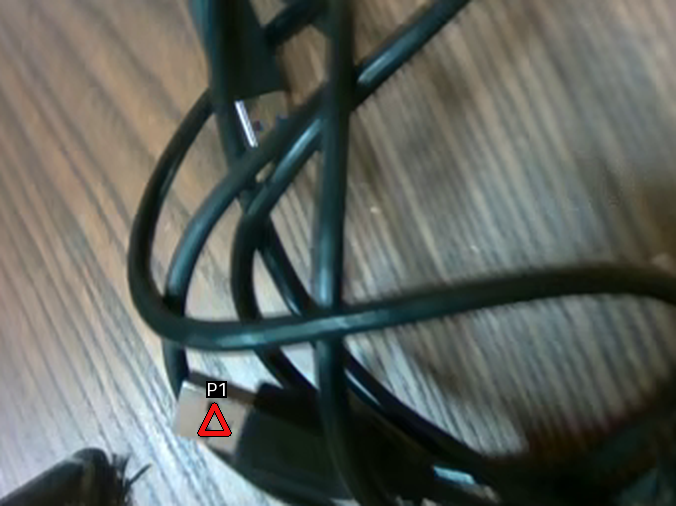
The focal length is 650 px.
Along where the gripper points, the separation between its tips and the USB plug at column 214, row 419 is 1.8 cm.
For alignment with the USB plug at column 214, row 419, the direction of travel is left.
